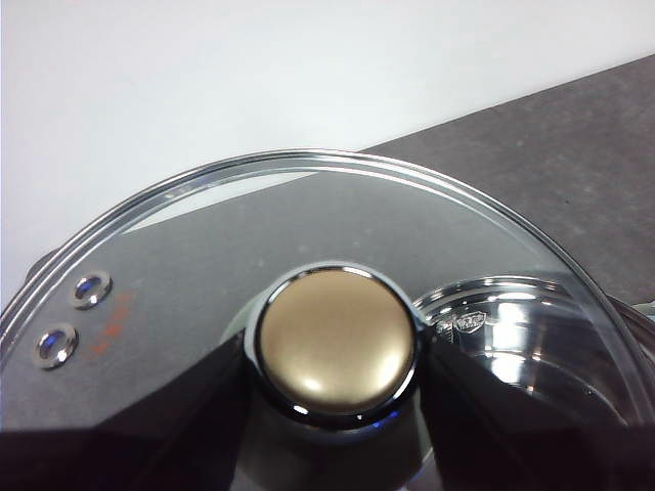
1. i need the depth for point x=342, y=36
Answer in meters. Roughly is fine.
0.70 m
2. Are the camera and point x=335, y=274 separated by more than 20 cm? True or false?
false
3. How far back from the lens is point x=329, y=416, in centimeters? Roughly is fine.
10 cm
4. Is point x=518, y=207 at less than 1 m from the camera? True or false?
true
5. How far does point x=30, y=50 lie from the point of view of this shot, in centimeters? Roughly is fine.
60 cm
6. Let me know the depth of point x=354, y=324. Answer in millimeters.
106 mm
